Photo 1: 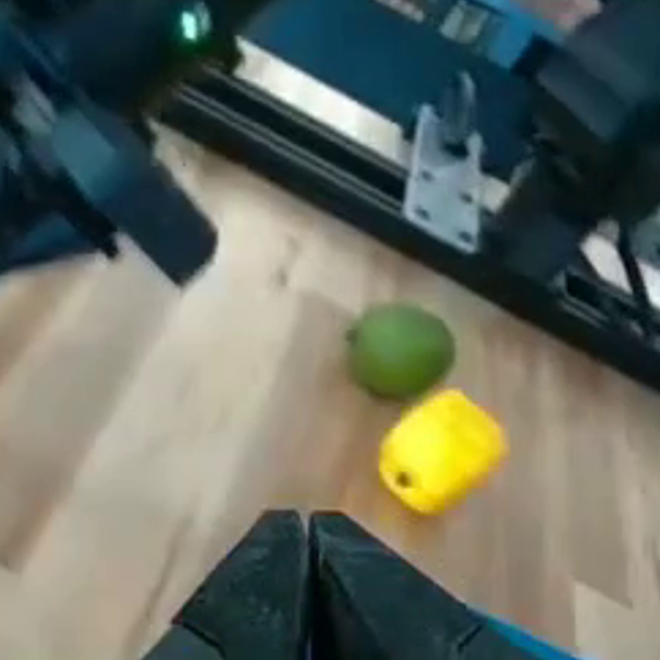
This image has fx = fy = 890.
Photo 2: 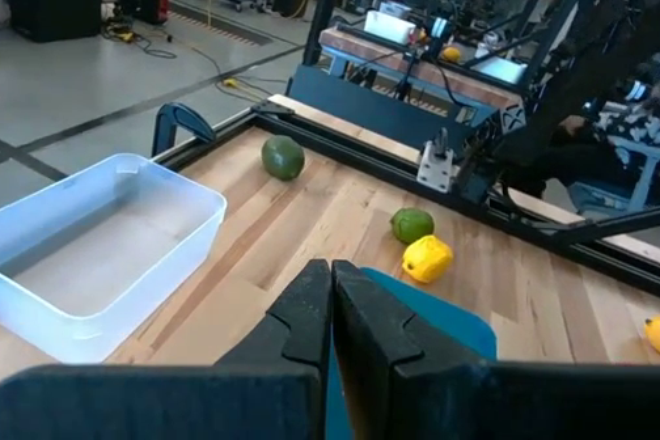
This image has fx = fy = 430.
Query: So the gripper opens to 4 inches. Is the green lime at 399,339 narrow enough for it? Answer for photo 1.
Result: yep
